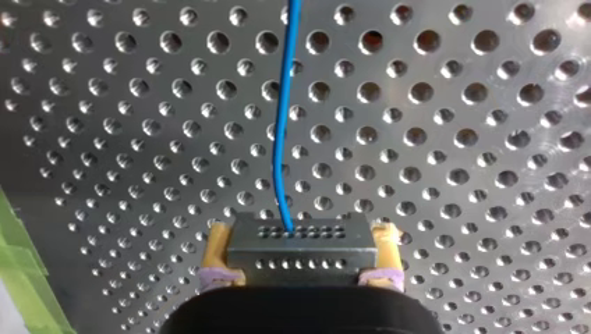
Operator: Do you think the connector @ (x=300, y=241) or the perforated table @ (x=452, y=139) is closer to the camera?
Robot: connector
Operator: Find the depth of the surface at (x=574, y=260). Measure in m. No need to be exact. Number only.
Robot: 0.20
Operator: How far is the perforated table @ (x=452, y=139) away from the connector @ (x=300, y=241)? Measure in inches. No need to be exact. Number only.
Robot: 4
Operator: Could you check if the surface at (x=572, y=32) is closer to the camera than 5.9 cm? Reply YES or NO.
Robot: NO
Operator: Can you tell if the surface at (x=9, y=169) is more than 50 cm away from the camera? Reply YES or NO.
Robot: NO
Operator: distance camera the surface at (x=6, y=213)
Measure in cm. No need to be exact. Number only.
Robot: 25
